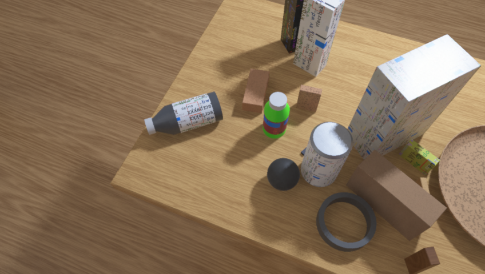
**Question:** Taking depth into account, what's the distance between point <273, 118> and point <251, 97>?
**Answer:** Approximately 3.6in.

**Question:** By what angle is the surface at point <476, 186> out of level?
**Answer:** Approximately 0 deg.

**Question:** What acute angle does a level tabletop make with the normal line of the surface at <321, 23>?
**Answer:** Approximately 0 deg.

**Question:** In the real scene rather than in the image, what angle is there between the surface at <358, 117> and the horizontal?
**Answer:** Approximately 90 deg.

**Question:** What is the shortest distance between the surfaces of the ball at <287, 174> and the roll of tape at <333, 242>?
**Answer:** Approximately 2.1in.

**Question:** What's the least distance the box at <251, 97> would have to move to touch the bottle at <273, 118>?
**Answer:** Approximately 0.7in.

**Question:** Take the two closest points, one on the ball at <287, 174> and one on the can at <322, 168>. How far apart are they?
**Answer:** Approximately 0.3in.

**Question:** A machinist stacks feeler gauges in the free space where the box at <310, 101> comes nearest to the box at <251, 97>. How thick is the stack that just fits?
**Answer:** Approximately 2.5in.

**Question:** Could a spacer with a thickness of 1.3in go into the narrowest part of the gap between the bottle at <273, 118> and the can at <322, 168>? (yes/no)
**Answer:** Yes.

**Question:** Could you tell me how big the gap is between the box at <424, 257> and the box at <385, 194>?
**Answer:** Approximately 1.0in.

